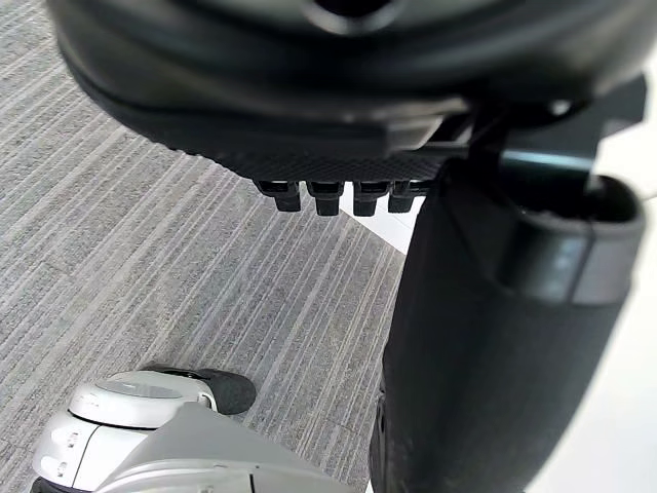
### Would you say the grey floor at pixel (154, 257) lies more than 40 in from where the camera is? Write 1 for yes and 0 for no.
0

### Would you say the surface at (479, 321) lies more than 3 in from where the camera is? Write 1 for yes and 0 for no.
0

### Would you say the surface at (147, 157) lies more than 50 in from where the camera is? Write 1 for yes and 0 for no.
0

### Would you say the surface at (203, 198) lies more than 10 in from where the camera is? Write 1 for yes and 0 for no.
1

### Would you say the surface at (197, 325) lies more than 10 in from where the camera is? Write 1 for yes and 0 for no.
1

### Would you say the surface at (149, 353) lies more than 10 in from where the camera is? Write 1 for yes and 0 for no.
1

